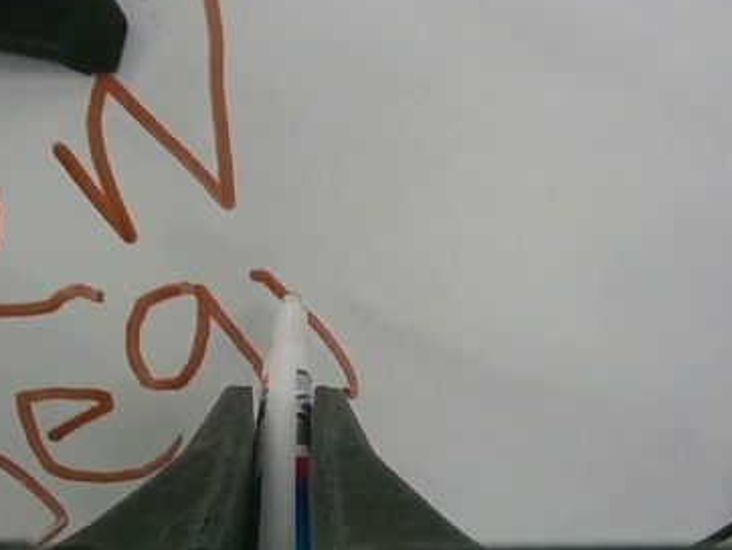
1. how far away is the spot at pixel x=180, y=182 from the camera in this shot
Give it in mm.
Close to 192 mm.
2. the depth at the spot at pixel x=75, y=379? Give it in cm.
20.1 cm or so.
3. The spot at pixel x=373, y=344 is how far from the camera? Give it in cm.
That's 22.4 cm.
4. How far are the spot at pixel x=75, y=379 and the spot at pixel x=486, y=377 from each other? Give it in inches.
roughly 4.6 in
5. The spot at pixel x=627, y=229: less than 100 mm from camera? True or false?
false
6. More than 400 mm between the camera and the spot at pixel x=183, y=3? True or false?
false
